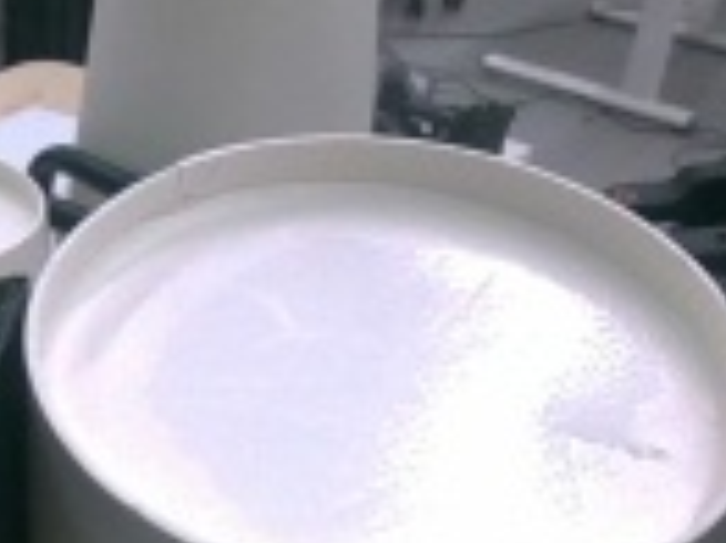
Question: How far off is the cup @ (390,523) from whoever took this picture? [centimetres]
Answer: 7.9 centimetres.

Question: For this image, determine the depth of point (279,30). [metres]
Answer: 0.243 metres.

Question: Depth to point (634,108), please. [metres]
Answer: 2.743 metres.

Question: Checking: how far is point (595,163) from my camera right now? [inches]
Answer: 98.3 inches.

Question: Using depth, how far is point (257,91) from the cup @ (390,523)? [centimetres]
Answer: 17.7 centimetres.

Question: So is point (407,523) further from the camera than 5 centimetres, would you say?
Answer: Yes.

